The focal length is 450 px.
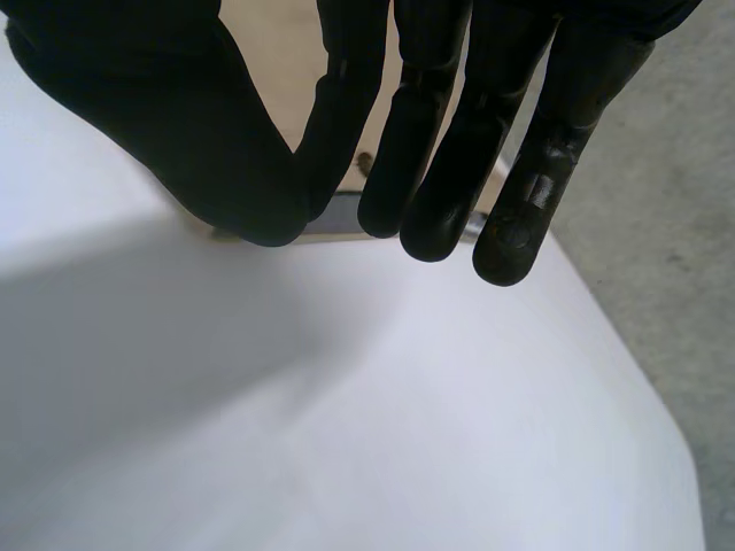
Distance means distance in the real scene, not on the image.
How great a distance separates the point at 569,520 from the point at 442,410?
0.434 feet

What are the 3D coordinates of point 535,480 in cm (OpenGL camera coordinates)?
(11.3, -13.6, -29.3)

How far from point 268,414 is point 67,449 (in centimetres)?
7.0

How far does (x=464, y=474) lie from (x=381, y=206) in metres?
0.18

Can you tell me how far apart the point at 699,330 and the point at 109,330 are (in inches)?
25.76

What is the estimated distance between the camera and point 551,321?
0.45 m

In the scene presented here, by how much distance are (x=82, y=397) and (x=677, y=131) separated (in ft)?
2.06

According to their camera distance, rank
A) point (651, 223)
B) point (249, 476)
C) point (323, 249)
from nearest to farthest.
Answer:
point (249, 476) < point (323, 249) < point (651, 223)

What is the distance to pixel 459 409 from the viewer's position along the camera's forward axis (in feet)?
0.90

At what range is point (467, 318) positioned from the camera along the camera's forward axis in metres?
0.33

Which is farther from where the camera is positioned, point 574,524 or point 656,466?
point 656,466

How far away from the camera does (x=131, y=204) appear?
0.18m

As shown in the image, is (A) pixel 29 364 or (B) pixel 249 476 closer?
(A) pixel 29 364

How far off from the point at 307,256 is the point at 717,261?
0.54 metres

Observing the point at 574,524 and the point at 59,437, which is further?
the point at 574,524

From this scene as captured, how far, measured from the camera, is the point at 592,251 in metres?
0.60

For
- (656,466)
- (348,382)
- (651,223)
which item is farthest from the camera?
(651,223)

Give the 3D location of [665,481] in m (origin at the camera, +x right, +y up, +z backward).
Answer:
(0.317, -0.220, -0.470)

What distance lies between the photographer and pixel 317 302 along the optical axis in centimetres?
23.1

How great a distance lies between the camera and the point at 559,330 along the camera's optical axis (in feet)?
1.50

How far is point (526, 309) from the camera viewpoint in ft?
1.37

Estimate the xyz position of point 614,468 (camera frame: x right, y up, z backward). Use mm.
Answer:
(220, -173, -392)

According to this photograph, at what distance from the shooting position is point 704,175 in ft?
1.70
